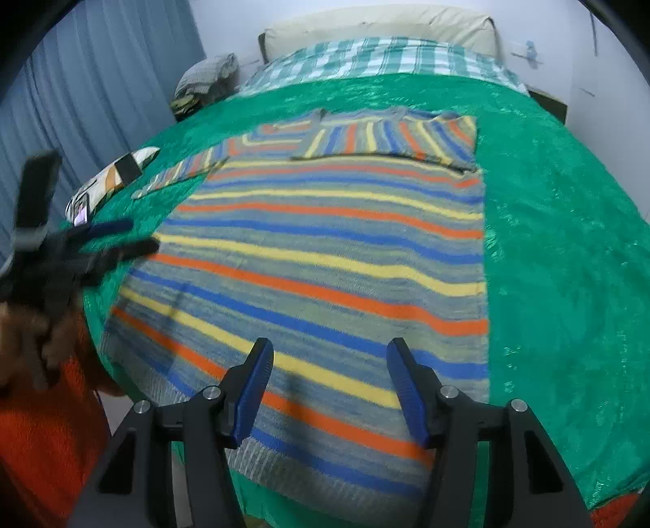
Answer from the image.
What's farther from the viewpoint: the striped sweater located at (325,252) or point (128,239)? point (128,239)
What is the distance between the camera and point (439,222), in centimeters? roughly 18.9cm
How do point (417,479) and point (429,278) compare, which is closer to the camera? point (417,479)
Give me the depth of point (333,163). Use centimeters. roughly 27.6cm
the depth at point (317,283), in centimeters? roughly 17.4cm
How far into the scene is point (140,324), counting from the camera, in centimeters? roughly 19.2cm
Measure how far point (417,479) and the striped sweater located at (325,252) are from each other. Use centimeters. roughly 16.5cm
